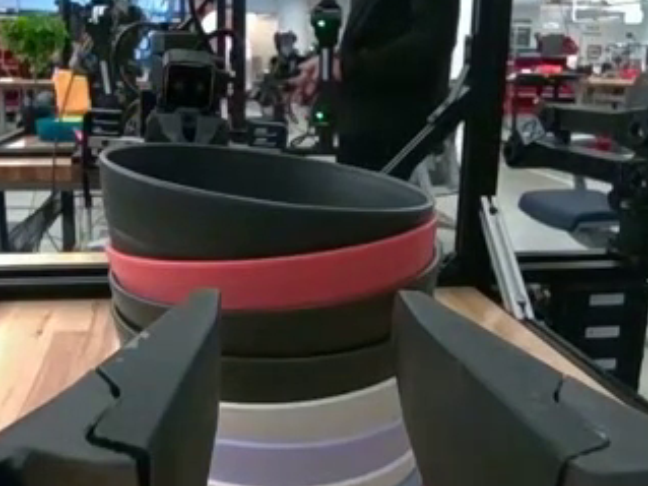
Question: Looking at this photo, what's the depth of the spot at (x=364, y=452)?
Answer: 266 mm

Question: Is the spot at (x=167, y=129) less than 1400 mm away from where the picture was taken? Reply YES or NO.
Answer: YES

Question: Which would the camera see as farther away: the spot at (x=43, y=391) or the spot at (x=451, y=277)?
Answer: the spot at (x=451, y=277)

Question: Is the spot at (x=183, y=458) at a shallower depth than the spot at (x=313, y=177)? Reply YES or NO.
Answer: YES

